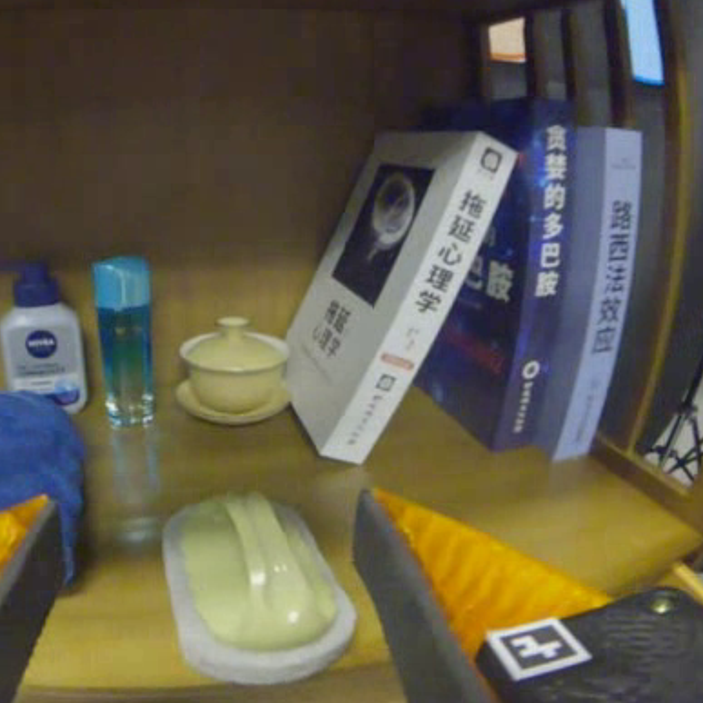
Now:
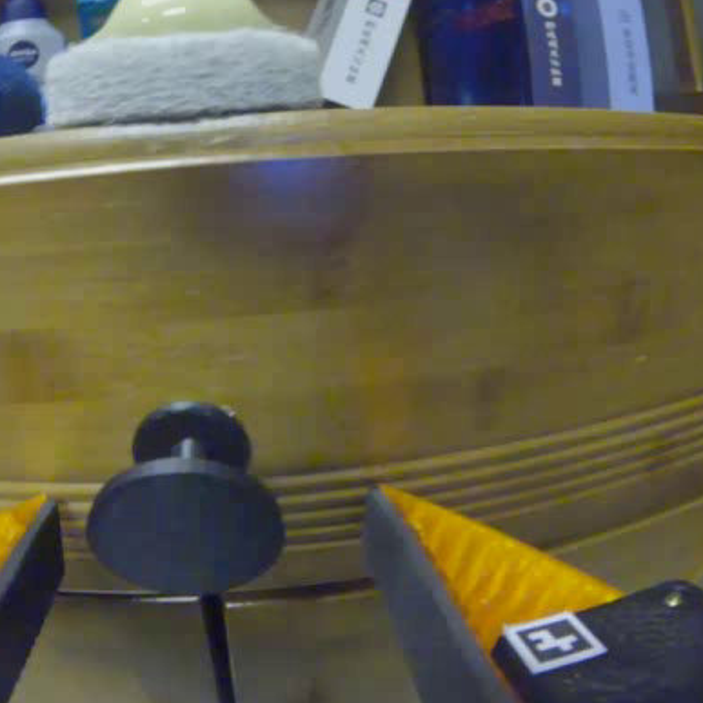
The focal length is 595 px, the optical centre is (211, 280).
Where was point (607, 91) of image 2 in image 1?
[556, 441]
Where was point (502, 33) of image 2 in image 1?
[484, 370]
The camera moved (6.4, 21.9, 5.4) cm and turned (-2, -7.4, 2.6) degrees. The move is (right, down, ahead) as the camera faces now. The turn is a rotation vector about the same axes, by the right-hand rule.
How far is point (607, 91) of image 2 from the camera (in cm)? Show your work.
In image 1: (556, 441)
Lens distortion: too large to triangulate
Depth ≈ 25.5 cm
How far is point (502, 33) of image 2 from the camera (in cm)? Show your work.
In image 1: (484, 370)
Lens distortion: too large to triangulate
Depth ≈ 29.6 cm
